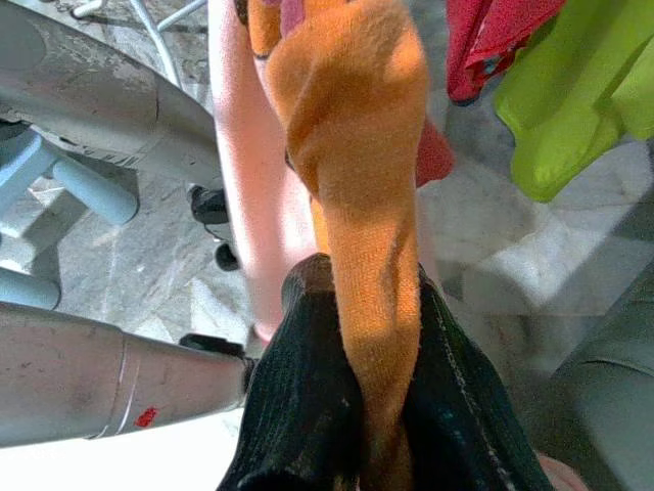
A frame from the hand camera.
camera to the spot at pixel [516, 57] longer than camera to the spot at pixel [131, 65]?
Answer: yes
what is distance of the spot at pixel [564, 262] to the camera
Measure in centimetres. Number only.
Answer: 79.3
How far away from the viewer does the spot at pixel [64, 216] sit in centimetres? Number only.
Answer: 107.4
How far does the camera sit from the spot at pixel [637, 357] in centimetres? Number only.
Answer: 39.2
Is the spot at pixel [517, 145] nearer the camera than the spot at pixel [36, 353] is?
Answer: no
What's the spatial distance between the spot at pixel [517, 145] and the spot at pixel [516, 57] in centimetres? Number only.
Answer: 14.6
